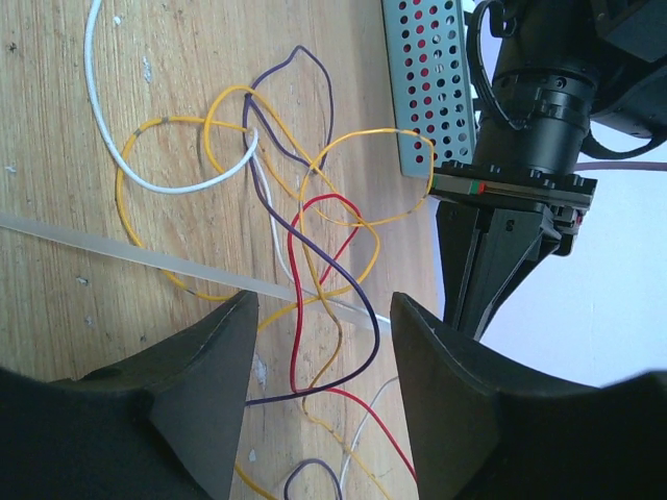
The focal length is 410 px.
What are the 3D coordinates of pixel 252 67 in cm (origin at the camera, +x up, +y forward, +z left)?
(9.1, 20.0, 4.1)

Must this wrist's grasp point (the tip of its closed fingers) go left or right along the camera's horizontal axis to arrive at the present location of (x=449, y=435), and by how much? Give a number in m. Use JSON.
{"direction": "right", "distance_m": 0.028}

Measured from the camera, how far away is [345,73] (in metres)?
0.322

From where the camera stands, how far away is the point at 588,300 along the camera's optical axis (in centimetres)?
55.8

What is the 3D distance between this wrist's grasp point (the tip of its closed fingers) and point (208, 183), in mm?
63

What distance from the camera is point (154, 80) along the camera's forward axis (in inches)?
5.60

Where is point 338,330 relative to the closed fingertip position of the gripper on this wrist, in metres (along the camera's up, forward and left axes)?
(-0.033, 0.119, -0.007)

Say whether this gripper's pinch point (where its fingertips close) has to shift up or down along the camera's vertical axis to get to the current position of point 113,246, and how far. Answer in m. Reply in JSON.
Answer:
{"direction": "up", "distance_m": 0.020}

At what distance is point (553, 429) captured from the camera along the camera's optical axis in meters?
0.048

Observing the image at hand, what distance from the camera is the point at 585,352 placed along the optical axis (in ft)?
1.844

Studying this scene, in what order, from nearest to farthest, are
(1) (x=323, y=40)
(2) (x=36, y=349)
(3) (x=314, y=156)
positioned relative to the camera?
(2) (x=36, y=349) → (3) (x=314, y=156) → (1) (x=323, y=40)

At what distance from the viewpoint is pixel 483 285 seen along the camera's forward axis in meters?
0.207

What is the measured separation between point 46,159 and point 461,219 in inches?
7.09

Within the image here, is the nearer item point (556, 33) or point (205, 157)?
point (205, 157)

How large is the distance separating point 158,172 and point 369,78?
291 millimetres

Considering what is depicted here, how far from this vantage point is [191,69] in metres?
0.160

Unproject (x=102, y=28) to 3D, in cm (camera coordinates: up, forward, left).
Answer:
(6.9, 12.5, 7.2)

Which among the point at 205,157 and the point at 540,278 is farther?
the point at 540,278

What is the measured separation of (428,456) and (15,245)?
111 millimetres

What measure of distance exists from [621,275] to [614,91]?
39.4cm

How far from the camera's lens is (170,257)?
0.142m

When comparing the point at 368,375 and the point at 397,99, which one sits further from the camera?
the point at 397,99

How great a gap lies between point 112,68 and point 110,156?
0.094 ft

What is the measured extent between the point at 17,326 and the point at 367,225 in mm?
262

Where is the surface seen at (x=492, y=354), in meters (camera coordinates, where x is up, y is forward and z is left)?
(-0.023, 0.090, -0.035)

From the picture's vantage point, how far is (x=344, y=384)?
27.0cm

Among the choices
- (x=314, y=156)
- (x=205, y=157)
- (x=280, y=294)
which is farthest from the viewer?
(x=314, y=156)
